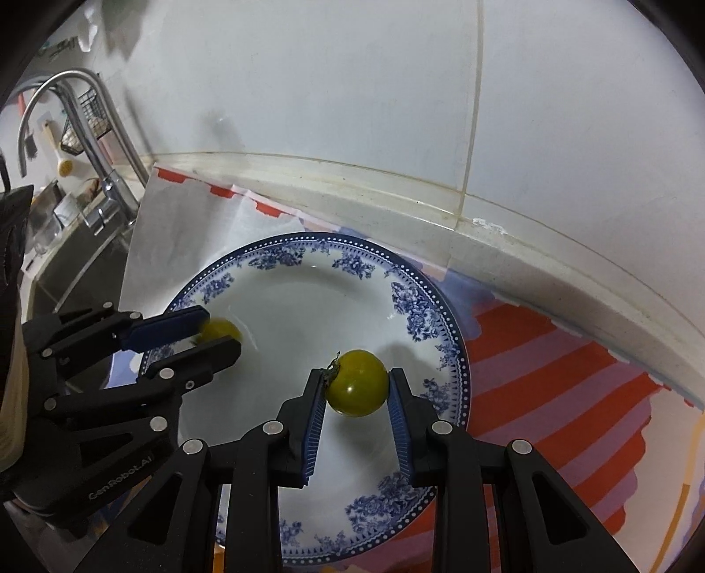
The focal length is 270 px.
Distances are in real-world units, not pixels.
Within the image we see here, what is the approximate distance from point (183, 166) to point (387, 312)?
1.124 feet

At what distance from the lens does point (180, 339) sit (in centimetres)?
13.9

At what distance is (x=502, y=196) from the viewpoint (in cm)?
12.9

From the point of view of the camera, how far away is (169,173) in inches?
6.37

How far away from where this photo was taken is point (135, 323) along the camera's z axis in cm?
11.2

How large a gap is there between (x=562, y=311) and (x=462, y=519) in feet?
0.500

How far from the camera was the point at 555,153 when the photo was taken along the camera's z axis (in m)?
0.090

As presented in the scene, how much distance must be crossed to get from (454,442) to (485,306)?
11.3cm

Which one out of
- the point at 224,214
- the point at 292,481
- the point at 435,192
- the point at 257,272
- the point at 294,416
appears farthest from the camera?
the point at 224,214

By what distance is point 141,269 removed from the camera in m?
0.180

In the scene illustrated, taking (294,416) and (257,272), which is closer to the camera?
(294,416)

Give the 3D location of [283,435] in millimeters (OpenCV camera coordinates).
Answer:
(-22, 40, 74)

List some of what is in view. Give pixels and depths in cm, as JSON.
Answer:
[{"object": "striped cloth", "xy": [551, 362], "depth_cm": 13.7}]

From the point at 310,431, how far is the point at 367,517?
65 mm

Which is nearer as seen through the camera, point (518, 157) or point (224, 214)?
point (518, 157)

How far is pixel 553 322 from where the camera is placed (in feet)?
0.476

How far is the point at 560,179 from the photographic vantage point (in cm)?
9.8

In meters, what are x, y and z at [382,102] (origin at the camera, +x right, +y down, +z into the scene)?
(0.015, -0.113, 0.122)
